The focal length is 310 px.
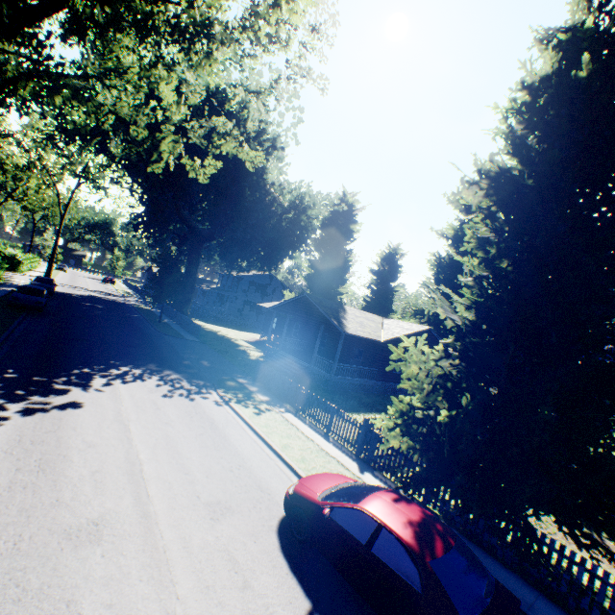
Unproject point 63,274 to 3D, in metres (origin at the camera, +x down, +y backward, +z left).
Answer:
(-6.65, -61.66, 48.84)

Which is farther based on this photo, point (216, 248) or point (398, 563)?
point (216, 248)

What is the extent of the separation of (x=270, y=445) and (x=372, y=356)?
16631mm

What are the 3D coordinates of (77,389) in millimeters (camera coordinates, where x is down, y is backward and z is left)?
(3148, -11781, 8818)

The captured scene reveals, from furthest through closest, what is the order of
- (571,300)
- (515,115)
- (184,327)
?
(184,327) → (515,115) → (571,300)

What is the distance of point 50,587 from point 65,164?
53533 mm

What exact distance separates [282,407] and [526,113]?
14.9m

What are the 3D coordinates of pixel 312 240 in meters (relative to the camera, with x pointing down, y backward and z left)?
(-8.09, -37.25, -0.64)

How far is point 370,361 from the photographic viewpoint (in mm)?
26422

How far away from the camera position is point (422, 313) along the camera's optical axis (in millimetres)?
34969

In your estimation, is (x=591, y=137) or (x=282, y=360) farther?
(x=282, y=360)

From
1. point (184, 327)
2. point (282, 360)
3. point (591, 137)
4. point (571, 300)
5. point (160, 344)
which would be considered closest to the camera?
point (571, 300)

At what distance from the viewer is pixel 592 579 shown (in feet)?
22.8

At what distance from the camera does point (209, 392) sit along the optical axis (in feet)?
50.6

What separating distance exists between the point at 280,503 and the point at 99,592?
4311 mm

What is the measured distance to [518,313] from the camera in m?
7.60

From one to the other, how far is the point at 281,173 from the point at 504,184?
95.2 feet

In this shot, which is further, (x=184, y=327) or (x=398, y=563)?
(x=184, y=327)

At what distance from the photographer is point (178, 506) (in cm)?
712

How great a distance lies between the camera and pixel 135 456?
8.57 meters

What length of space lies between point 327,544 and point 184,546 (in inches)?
114

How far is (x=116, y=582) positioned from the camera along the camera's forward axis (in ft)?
16.6

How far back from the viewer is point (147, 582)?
5203 mm
